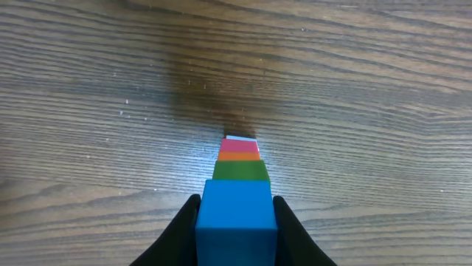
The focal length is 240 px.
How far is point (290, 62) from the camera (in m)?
0.193
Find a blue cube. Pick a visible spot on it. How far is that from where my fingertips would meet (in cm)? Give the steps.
Where the fingertips would meet: pixel (235, 209), depth ≈ 9.9 cm
Blue cube: pixel (237, 224), depth ≈ 7.7 cm
Forward = object depth - fingertip depth = 7.7 - 9.9 = -2.2 cm
Right of the fingertips ≈ 0.0 cm
Down from the fingertips ≈ -0.2 cm
Straight-line distance = √(forward² + right² + down²) = √((-2.2)² + 0.0² + (-0.2)²) = 2.2 cm
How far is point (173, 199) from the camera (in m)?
0.220
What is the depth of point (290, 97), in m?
0.199
